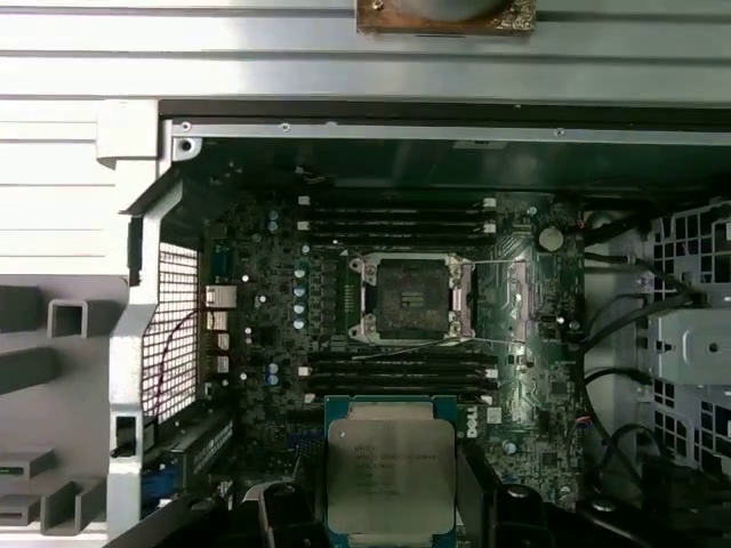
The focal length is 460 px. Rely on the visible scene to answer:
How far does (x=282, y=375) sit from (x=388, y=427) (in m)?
0.232

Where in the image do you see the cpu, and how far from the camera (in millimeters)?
[388,474], 150 millimeters

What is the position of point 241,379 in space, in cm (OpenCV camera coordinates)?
(-9.9, 8.2, 36.9)

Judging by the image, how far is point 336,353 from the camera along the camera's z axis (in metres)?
0.367

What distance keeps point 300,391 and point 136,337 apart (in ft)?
0.565

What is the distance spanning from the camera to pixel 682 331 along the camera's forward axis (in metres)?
0.292

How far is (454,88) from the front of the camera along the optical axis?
0.399 m

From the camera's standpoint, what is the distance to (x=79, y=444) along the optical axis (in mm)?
381

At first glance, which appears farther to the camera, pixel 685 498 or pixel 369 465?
pixel 685 498

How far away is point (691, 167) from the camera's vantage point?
286 millimetres

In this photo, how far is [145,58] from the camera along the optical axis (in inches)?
15.67

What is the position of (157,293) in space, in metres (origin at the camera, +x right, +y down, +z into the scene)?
(-0.109, 0.008, 0.238)

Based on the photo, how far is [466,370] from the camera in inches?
14.41

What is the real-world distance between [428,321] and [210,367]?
177 mm

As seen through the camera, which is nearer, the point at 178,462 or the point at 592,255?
the point at 178,462

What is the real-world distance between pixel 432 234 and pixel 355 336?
0.341 feet

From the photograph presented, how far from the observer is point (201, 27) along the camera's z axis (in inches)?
15.70

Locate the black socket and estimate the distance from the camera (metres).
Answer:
[411, 300], 0.371 metres

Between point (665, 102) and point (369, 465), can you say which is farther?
point (665, 102)
